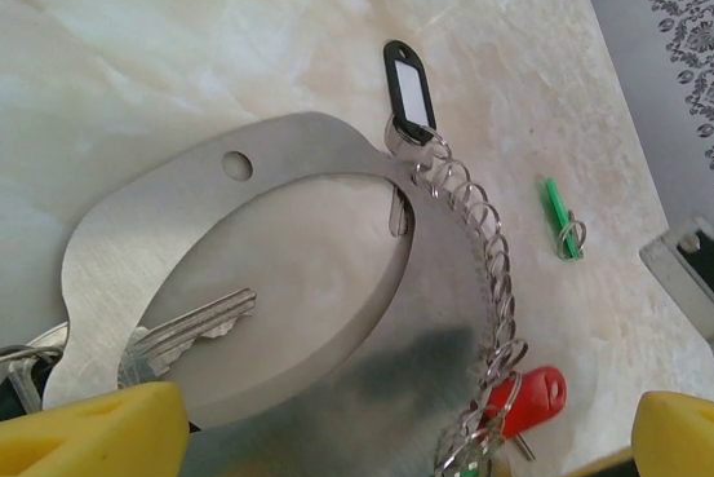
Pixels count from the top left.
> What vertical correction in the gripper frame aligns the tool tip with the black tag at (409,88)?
3.0 centimetres up.
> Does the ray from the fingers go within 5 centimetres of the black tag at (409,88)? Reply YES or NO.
YES.
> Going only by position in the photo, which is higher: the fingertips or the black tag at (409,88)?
The black tag at (409,88).
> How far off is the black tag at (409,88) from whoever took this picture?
21.8 centimetres.
